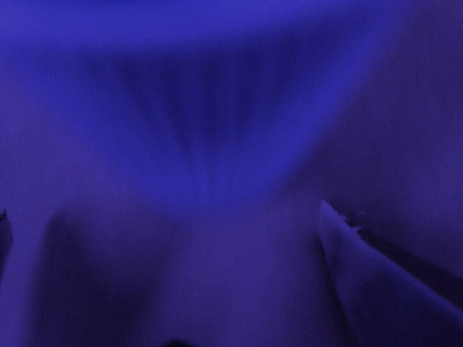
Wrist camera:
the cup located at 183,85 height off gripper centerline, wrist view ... Up by 0.058 metres.
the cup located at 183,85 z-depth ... 0.057 metres.
